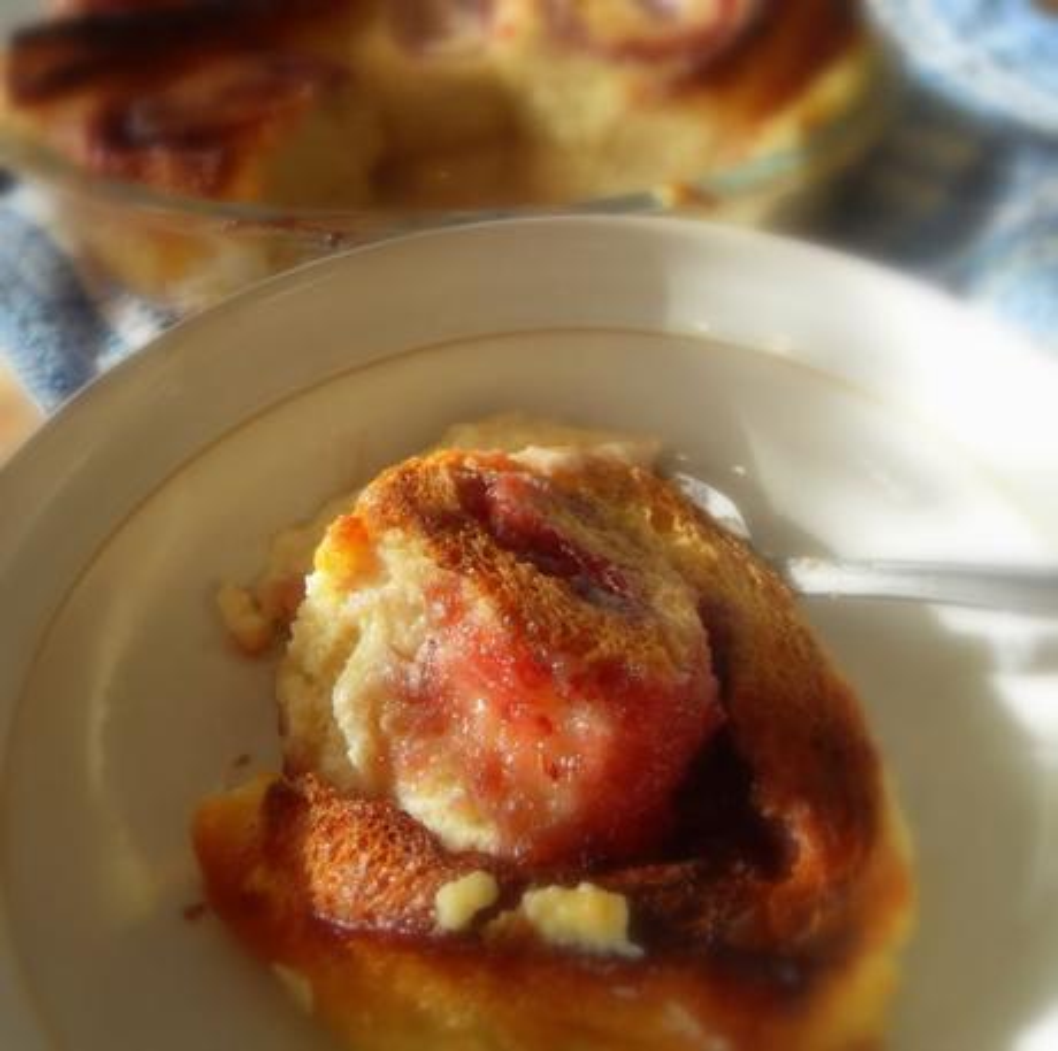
Q: Length of the straight line joining the bread and butter pudding slice at column 560, row 780 and the spot at column 930, row 686, in millimeters? Roughly is fine. Number only.
A: 70
Q: The bread and butter pudding slice at column 560, row 780 is how far from the camera, in millimeters? Roughly is fine. Number only.
A: 315
Q: What's the camera's distance to the spot at column 325, row 863, in millimeters? Roughly is fine. Number only.
A: 311
Q: For this image, determine the depth of the spot at column 930, row 686. Give it in millimeters. Roughly is fine. Number only.
A: 353
